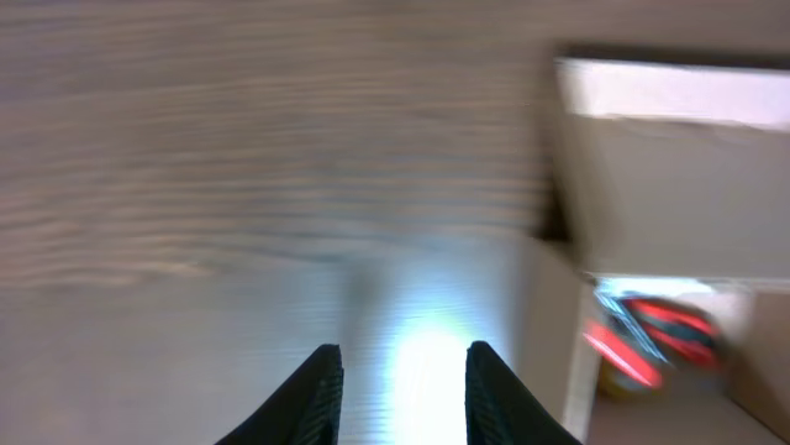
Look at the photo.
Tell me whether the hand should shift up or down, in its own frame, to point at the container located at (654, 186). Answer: Down.
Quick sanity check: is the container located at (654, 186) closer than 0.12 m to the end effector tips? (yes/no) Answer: No.
